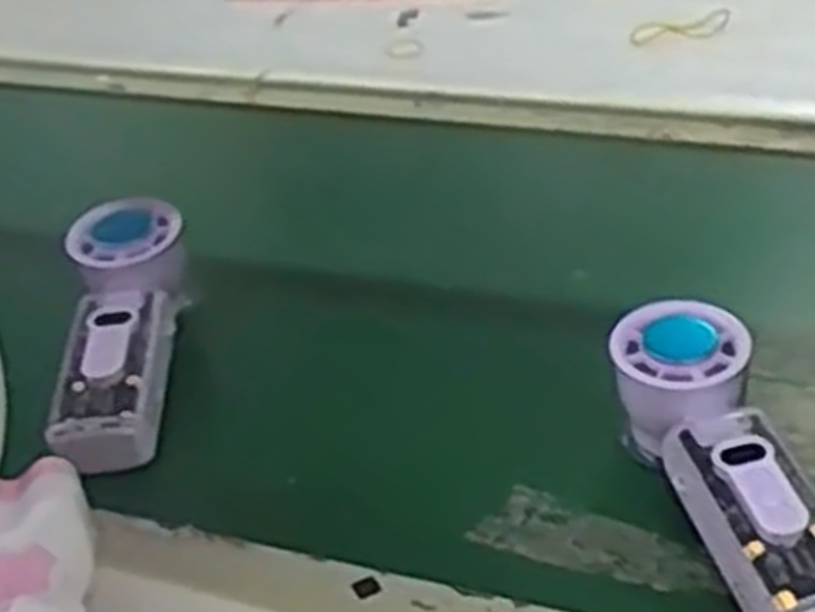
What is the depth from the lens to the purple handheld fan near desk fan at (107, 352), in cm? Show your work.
Edges: (132, 197), (104, 473)
Physical size across the line of sight ≈ 13.2 cm
Size in pixels = √((132 - 104)² + (473 - 197)²) = 277 px
Focal length ≈ 1310 px
Distance from the camera = focal length · physical size / size in pixels = 1310 · 13.2 / 277 = 62.4 cm
